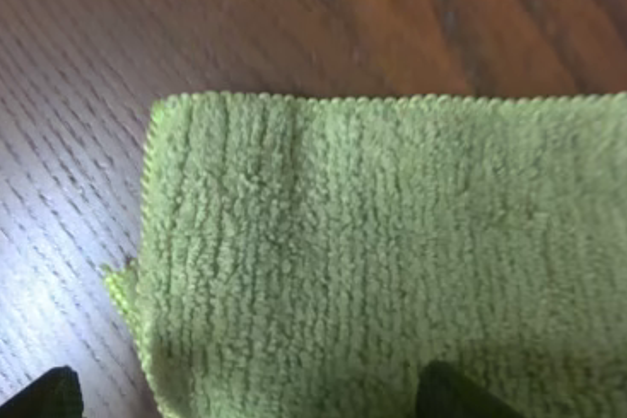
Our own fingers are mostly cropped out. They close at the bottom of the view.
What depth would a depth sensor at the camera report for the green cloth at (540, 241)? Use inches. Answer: 4.5 inches
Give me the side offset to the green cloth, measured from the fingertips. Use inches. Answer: right by 2.5 inches
